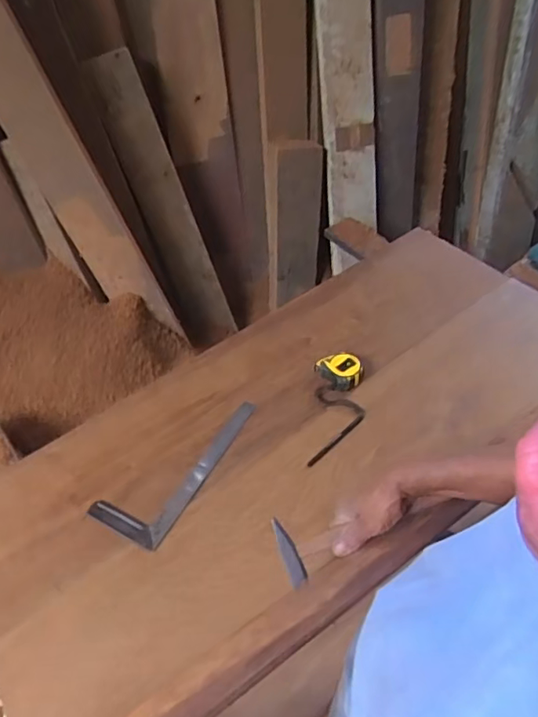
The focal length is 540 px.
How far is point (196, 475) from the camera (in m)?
0.90
